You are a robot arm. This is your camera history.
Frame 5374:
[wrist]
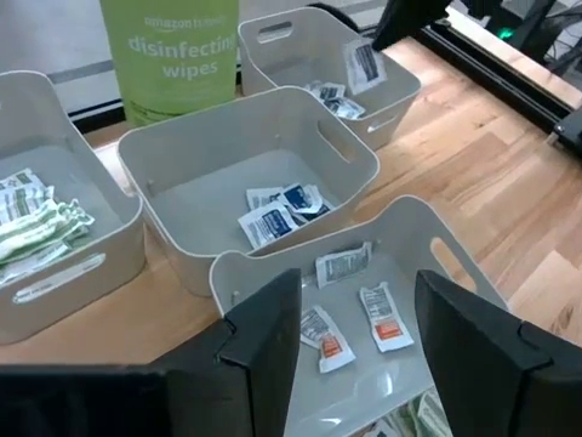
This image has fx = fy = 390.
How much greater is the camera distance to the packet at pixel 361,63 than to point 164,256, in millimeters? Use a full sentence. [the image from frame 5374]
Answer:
The packet at pixel 361,63 is more remote from the camera than point 164,256 by 66 millimetres.
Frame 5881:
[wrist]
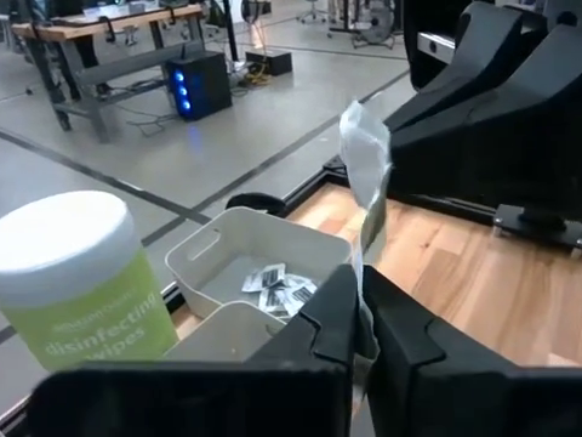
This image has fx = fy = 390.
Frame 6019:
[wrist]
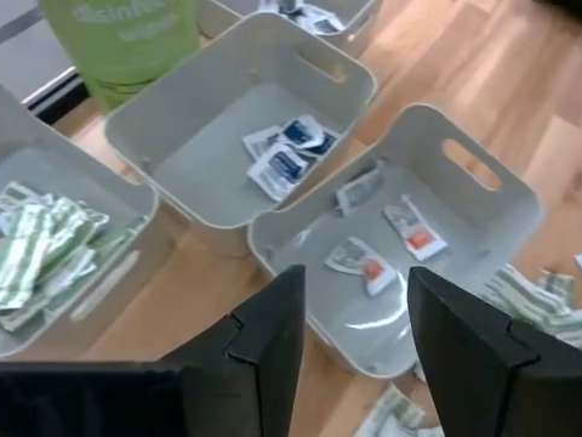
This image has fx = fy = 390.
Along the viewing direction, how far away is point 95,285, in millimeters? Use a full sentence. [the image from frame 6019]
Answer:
Seen from the camera, point 95,285 lies at a depth of 255 millimetres.
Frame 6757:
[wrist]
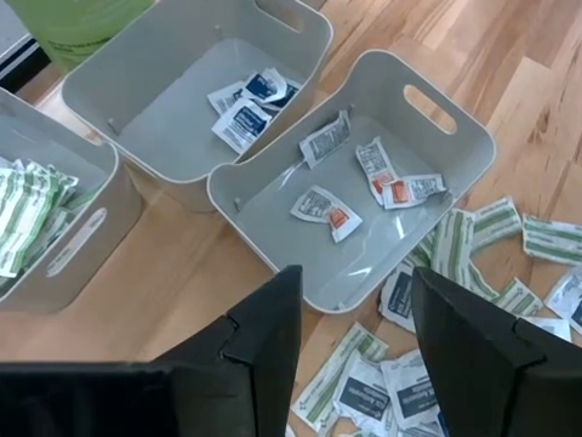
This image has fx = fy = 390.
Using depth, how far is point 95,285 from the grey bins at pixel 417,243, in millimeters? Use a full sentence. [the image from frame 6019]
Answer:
Taking depth into account, point 95,285 and the grey bins at pixel 417,243 are 253 millimetres apart.
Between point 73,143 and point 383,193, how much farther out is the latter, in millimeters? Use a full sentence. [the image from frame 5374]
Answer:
The depth of point 383,193 exceeds that of point 73,143 by 62 millimetres.
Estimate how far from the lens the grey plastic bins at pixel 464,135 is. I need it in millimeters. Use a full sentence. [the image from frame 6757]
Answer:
The distance from the camera to the grey plastic bins at pixel 464,135 is 311 millimetres.
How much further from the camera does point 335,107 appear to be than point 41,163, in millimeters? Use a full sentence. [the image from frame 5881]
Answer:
Relative to the camera, point 335,107 is deeper than point 41,163 by 476 millimetres.
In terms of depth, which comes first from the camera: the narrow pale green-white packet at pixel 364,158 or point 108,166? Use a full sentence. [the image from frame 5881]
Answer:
Weighing the narrow pale green-white packet at pixel 364,158 against point 108,166 for camera distance, the nearer is the narrow pale green-white packet at pixel 364,158.
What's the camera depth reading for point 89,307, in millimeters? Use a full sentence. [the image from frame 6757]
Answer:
Seen from the camera, point 89,307 lies at a depth of 326 millimetres.
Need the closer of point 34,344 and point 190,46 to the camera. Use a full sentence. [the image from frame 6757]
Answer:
In the depth comparison of point 34,344 and point 190,46, the closer one is point 34,344.
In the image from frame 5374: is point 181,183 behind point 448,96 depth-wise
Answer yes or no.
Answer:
No.
